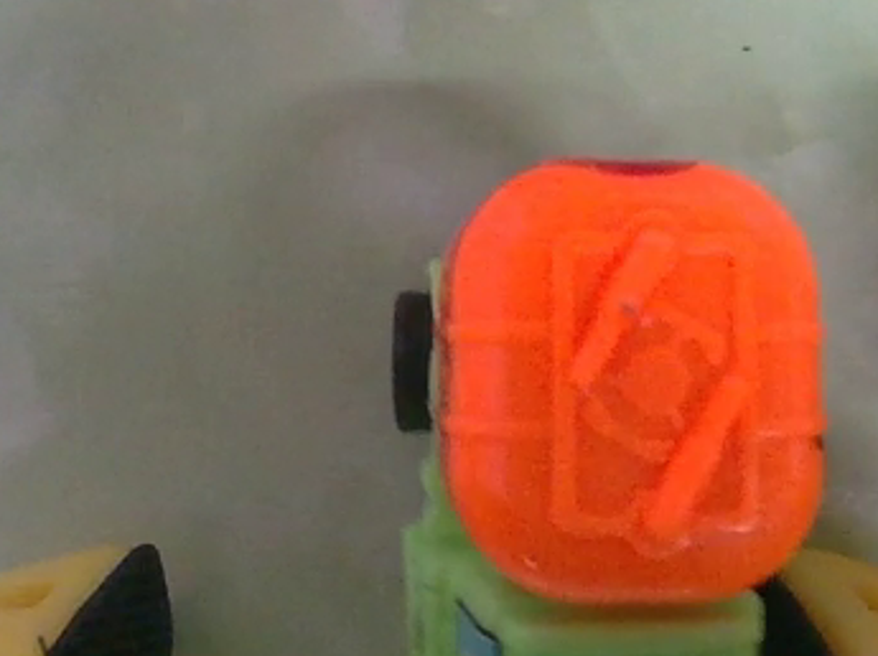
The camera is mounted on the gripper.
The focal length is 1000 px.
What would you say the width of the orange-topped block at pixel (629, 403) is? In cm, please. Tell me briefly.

Something like 2.5 centimetres.

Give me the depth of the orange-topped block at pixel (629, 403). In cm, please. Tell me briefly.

Roughly 6.2 centimetres from the viewpoint.

